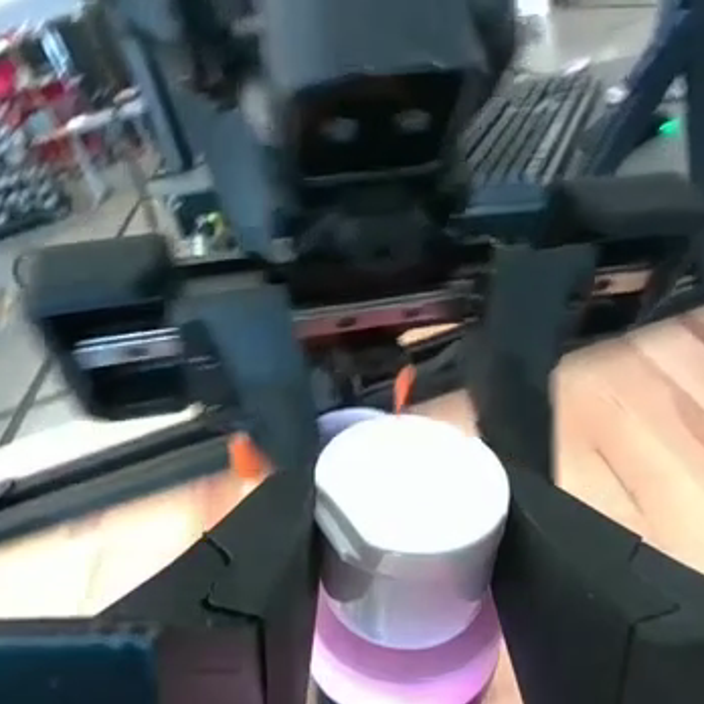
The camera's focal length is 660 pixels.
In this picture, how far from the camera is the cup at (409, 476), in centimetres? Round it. 9
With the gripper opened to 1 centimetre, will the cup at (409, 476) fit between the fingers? no
